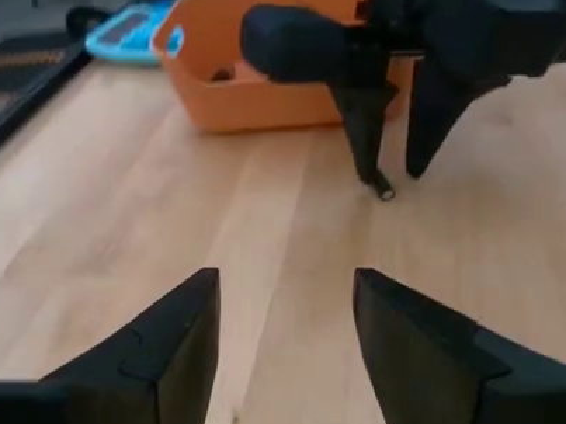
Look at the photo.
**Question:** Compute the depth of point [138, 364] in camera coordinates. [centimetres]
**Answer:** It's 6.0 cm away.

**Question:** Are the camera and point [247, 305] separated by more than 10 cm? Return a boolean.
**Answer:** True

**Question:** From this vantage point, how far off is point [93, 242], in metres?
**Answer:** Looks like 0.311 m.

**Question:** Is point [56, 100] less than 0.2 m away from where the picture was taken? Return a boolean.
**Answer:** False

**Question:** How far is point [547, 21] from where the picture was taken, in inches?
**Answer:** The depth is 7.7 in.

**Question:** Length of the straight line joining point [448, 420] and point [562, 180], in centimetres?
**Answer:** Approximately 27.5 cm.

